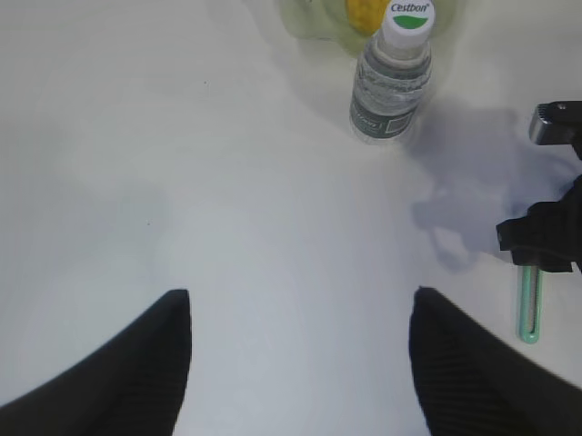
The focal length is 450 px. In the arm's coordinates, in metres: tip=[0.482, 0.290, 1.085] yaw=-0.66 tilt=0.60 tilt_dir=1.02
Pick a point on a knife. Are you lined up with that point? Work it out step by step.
Knife: pixel (529, 304)
Spot straight below the gripper: (318, 312)
Error right in the picture ≈ 0.191 m
Error up in the picture ≈ 0.009 m
Picture right, in the arm's axes = (cos(yaw), sin(yaw)) = (cos(-0.66), sin(-0.66)) = (0.790, -0.613)
Picture up, in the arm's axes = (-sin(yaw), cos(yaw)) = (0.613, 0.790)
Move = error right * picture right + error up * picture up = 0.191 * (0.790, -0.613) + 0.009 * (0.613, 0.790) = (0.156, -0.110) m
Goal = tip + move = (0.482, 0.290) + (0.156, -0.110) = (0.638, 0.180) m
Length of the move = sqrt(0.156^2 + (-0.110)^2) = 0.191 m
Lined up (within 0.02 m)? 0.191 >= 0.02, so no
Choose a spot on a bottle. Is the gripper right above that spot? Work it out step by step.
Bottle: pixel (391, 77)
Spot straight below the gripper: (318, 312)
Error right in the picture ≈ 0.056 m
Error up in the picture ≈ 0.170 m
Picture right, in the arm's axes = (cos(yaw), sin(yaw)) = (cos(-0.66), sin(-0.66)) = (0.790, -0.613)
Picture up, in the arm's axes = (-sin(yaw), cos(yaw)) = (0.613, 0.790)
Move = error right * picture right + error up * picture up = 0.056 * (0.790, -0.613) + 0.170 * (0.613, 0.790) = (0.148, 0.100) m
Goal = tip + move = (0.482, 0.290) + (0.148, 0.100) = (0.630, 0.390) m
Length of the move = sqrt(0.148^2 + 0.100^2) = 0.179 m
Lined up (within 0.02 m)? 0.179 >= 0.02, so no
